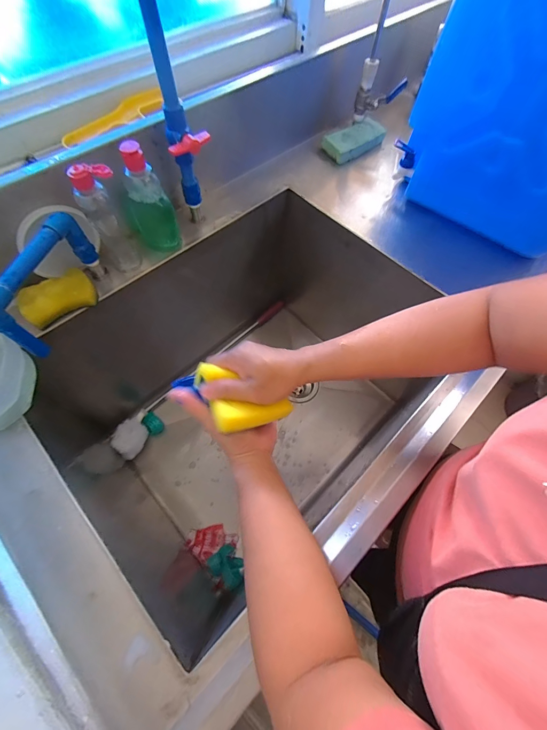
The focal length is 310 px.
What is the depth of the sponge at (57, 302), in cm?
47.9
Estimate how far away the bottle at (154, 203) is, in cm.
49.3
